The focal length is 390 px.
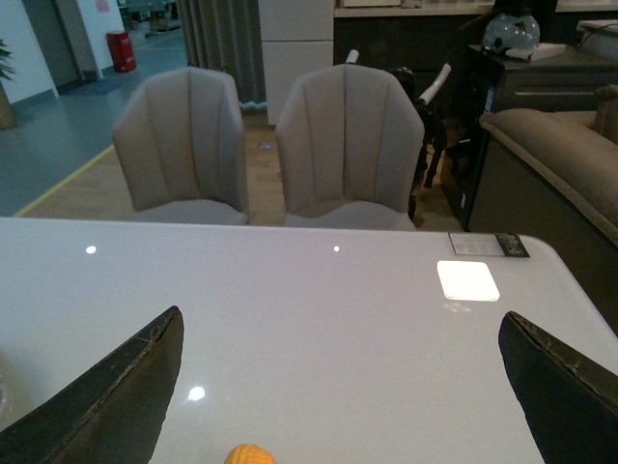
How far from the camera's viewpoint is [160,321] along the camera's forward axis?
9.0cm

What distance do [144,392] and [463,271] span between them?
67.4cm

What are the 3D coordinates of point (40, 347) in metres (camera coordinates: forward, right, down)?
(0.539, -0.381, 0.157)

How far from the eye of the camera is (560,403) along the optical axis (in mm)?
81

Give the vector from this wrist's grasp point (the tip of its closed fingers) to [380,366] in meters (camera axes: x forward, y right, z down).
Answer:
(0.410, 0.087, 0.151)

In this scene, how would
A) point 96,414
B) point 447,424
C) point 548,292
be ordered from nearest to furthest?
point 96,414, point 447,424, point 548,292

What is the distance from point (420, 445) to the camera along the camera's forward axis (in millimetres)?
422

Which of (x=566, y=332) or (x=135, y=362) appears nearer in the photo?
(x=135, y=362)

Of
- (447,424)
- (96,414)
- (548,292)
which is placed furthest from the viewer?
(548,292)

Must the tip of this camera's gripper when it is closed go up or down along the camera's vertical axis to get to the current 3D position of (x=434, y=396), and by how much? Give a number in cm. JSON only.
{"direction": "down", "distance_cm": 17.5}

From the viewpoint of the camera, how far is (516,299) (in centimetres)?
62.0

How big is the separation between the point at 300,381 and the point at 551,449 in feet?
1.436

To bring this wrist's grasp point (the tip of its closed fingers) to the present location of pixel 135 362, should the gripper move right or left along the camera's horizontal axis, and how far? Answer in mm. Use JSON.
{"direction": "left", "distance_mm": 43}

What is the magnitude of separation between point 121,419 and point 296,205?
3.648 feet

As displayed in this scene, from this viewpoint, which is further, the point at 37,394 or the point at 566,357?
the point at 37,394

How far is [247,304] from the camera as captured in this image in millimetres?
619

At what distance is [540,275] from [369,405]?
41.5cm

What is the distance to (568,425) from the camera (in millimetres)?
76

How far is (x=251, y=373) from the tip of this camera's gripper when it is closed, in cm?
44.0

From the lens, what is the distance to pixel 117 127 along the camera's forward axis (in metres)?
1.093

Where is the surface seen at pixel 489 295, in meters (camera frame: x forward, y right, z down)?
(0.629, 0.295, 0.096)

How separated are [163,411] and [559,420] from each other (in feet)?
0.289

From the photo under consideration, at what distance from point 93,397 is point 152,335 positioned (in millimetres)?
19

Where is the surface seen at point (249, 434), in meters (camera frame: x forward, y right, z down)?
(0.432, -0.067, 0.224)

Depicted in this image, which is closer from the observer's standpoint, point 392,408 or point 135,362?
point 135,362

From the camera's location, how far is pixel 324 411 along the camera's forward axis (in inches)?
17.98

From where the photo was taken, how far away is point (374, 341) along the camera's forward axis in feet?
1.799
